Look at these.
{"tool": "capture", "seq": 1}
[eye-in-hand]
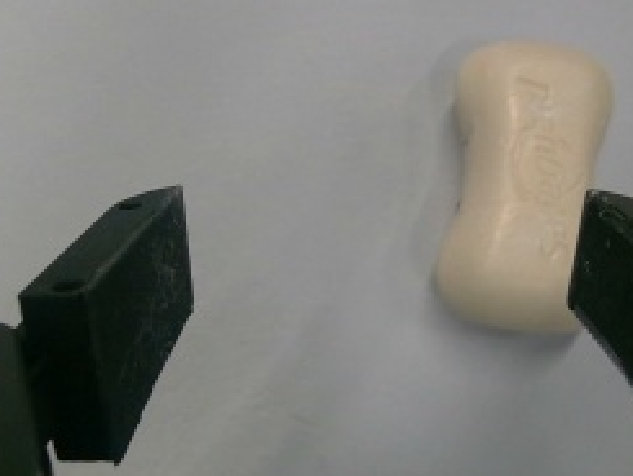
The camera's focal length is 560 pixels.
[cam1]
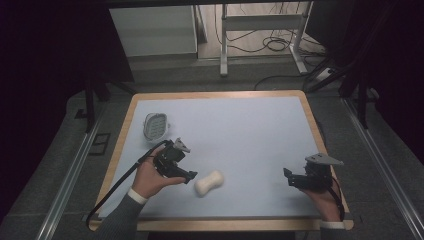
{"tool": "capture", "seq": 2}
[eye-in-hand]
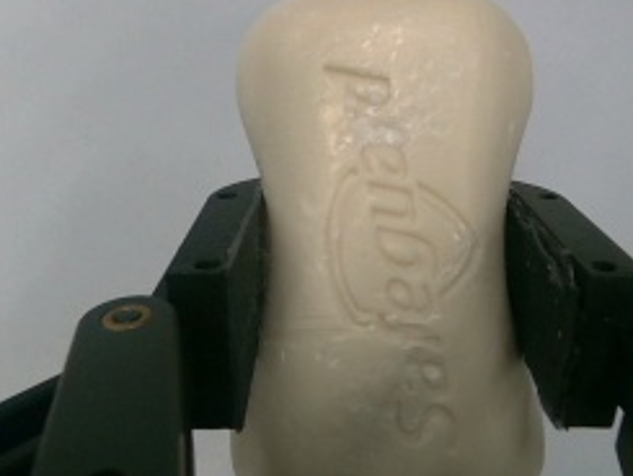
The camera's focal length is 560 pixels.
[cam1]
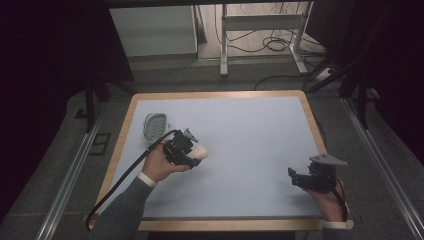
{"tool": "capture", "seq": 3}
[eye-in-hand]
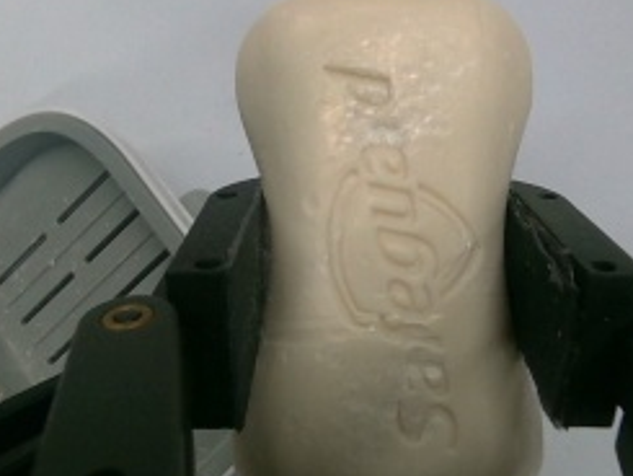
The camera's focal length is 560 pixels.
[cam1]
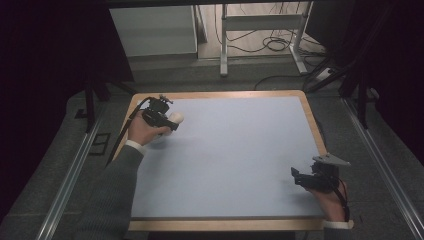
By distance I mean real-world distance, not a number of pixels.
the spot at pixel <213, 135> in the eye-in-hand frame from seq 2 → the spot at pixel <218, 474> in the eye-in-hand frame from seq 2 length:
110 millimetres
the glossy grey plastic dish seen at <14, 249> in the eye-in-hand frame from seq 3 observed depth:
186 millimetres
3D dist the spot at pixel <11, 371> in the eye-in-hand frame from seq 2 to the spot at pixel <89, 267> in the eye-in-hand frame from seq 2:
40 millimetres
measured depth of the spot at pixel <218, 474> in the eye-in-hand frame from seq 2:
174 millimetres
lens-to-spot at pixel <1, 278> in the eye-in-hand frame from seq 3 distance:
187 millimetres
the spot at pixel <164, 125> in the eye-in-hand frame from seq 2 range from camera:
195 millimetres
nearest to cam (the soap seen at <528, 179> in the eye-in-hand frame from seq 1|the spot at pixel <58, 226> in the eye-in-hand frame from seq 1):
The soap seen at <528, 179> in the eye-in-hand frame from seq 1
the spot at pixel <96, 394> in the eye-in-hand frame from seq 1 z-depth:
75 millimetres
